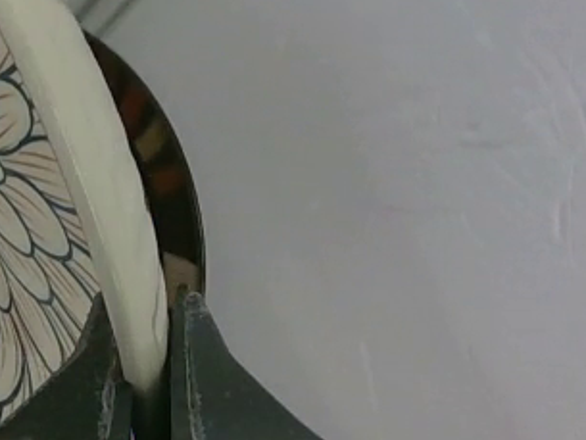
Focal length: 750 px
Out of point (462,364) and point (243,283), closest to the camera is point (462,364).
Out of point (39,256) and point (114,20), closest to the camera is point (39,256).
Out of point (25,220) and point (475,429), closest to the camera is point (25,220).
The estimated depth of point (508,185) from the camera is 419 mm.
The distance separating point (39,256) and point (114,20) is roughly 382 mm.
